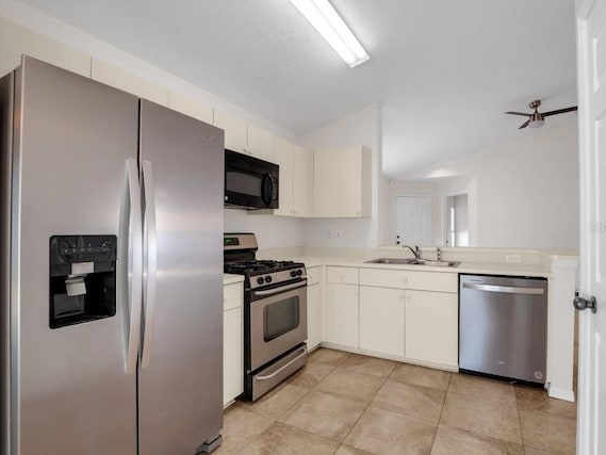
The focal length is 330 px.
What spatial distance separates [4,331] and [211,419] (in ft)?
3.55

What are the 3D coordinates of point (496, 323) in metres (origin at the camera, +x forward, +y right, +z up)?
(2.54, 1.50, -0.74)

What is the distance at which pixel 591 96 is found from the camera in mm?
1286

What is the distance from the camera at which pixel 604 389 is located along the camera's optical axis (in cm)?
114

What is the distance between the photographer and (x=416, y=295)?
9.36 ft

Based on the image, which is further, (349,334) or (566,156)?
(566,156)

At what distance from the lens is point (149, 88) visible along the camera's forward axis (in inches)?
77.7

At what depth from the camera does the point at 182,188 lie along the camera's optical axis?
1640 millimetres

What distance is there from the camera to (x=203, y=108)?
2.31 metres

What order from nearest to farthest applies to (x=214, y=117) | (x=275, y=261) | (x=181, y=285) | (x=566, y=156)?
(x=181, y=285), (x=214, y=117), (x=275, y=261), (x=566, y=156)

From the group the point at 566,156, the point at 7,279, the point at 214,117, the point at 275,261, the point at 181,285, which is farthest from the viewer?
the point at 566,156

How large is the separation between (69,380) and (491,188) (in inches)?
245

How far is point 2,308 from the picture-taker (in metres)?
1.13

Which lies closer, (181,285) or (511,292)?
(181,285)

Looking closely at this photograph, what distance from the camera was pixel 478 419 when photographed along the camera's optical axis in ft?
6.82

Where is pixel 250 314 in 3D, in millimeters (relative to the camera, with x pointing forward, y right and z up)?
(2249, -348, -586)

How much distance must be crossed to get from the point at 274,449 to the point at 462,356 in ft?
5.59

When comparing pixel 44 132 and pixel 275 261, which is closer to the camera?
pixel 44 132

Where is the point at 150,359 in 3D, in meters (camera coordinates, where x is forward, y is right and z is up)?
(1.48, -0.67, -0.58)

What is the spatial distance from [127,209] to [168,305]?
1.58 ft

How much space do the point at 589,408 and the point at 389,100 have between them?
3.13m

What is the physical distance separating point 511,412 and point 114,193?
2.63 metres

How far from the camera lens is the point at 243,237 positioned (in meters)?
3.05
